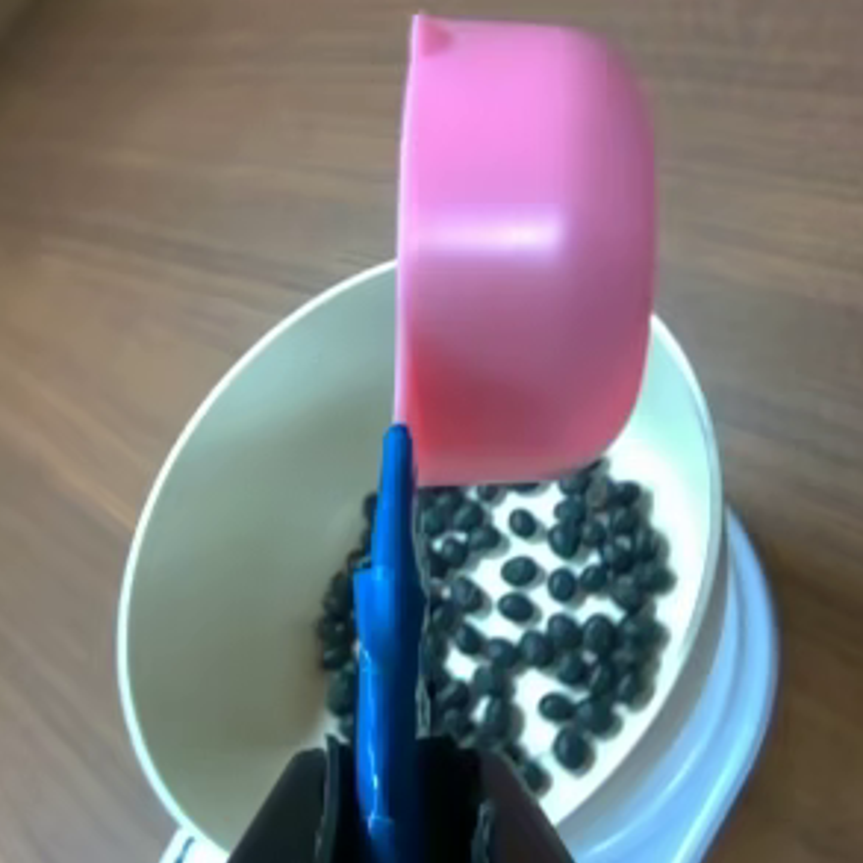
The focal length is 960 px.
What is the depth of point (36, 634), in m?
0.449
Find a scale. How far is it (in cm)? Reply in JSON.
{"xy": [643, 829], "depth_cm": 24.5}
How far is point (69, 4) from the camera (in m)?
0.789
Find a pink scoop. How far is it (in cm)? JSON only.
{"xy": [525, 151], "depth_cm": 12.3}
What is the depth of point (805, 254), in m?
0.326
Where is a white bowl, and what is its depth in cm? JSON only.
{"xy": [251, 522], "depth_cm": 30.2}
